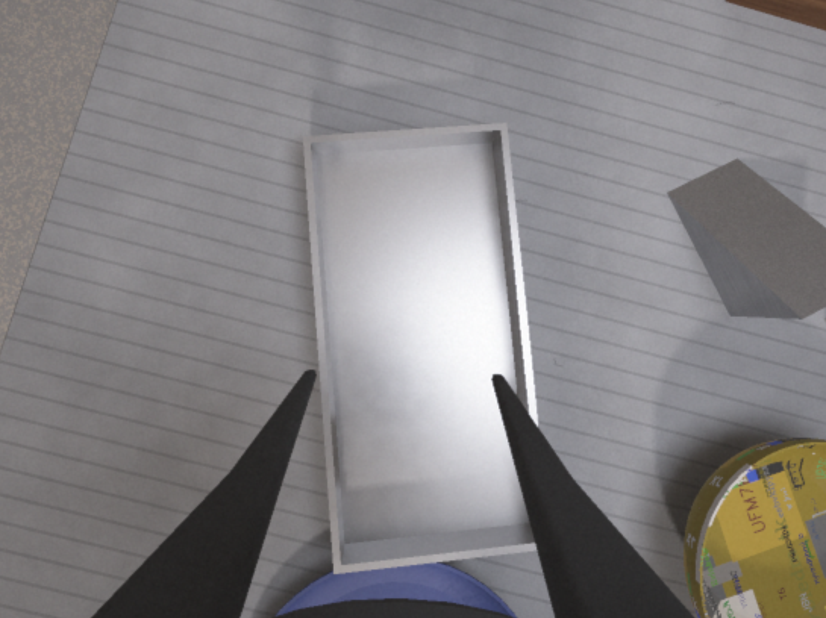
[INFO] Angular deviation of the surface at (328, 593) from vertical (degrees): 72 deg
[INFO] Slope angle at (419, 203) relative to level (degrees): 0 deg
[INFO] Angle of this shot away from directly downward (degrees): 3 deg
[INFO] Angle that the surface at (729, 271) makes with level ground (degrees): 90 deg
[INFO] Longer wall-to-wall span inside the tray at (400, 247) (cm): 18 cm
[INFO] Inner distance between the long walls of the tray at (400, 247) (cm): 8 cm
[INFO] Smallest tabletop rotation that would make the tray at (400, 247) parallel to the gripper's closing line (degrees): 84 deg
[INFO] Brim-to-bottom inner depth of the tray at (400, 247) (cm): 2 cm
